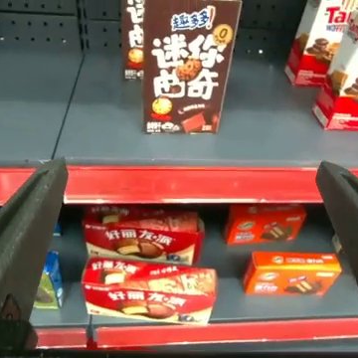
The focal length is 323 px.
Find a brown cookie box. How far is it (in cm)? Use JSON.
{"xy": [180, 65], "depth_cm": 34.0}
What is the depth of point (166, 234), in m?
0.676
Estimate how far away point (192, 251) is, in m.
0.699
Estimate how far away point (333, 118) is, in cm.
41.2
